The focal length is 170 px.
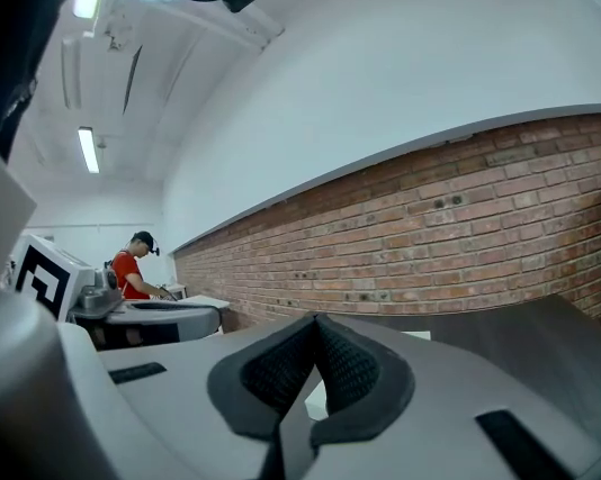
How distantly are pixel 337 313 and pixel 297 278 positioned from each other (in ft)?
1.005

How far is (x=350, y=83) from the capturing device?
1.816 ft

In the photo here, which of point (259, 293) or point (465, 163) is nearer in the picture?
point (465, 163)

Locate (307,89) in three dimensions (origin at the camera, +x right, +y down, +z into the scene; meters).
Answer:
(0.021, -0.777, 0.694)

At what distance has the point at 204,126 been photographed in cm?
160.5

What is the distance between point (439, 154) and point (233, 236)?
1525mm

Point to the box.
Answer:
(415, 334)

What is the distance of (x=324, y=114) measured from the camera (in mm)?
651

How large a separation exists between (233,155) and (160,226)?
3.577 m

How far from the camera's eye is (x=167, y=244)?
3.028 metres

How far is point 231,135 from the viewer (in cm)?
117.7

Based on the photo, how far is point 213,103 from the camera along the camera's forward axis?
1471 millimetres

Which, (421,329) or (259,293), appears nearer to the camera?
(421,329)

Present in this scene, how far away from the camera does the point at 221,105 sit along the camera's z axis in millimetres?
1333

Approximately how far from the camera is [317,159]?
27.51 inches

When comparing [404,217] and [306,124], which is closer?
[404,217]

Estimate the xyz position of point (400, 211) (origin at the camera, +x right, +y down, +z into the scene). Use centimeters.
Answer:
(40.9, -11.4, 62.3)

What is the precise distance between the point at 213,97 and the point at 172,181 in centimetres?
178.1
